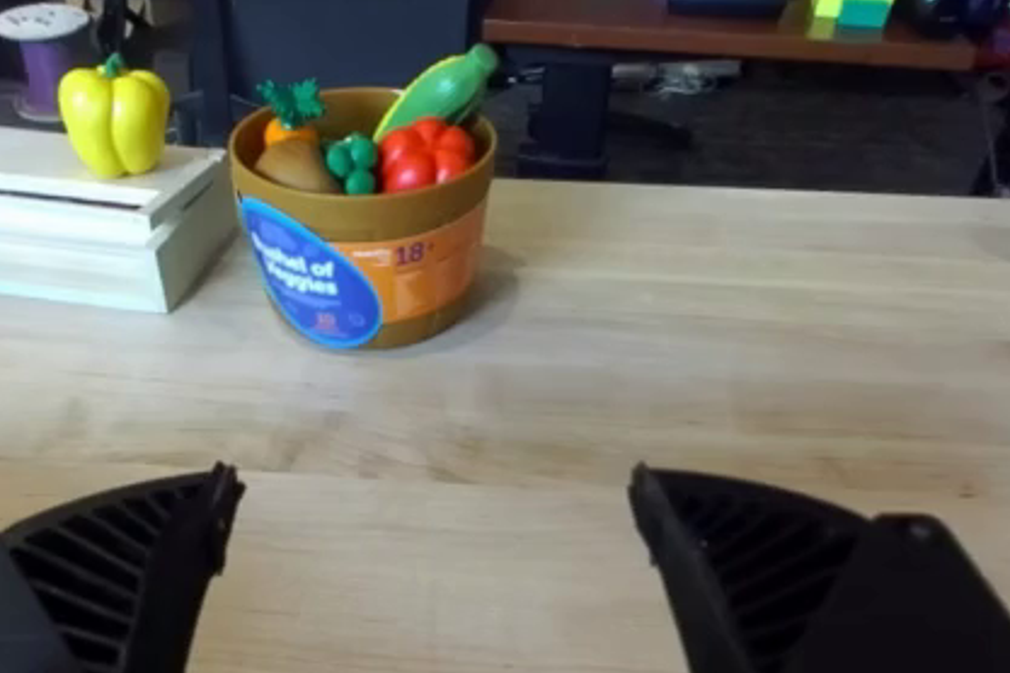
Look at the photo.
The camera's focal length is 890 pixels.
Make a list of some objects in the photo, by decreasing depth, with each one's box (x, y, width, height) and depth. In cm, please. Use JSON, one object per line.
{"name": "yellow toy bell pepper", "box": [58, 53, 112, 126], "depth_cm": 48.5}
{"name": "orange toy carrot", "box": [257, 80, 68, 68], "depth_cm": 45.6}
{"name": "red toy tomato", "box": [380, 119, 95, 72], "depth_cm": 43.2}
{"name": "brown bucket", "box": [228, 87, 269, 262], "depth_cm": 42.9}
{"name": "brown toy potato", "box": [254, 138, 88, 56], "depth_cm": 42.8}
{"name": "green toy broccoli", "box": [325, 133, 53, 63], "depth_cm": 42.6}

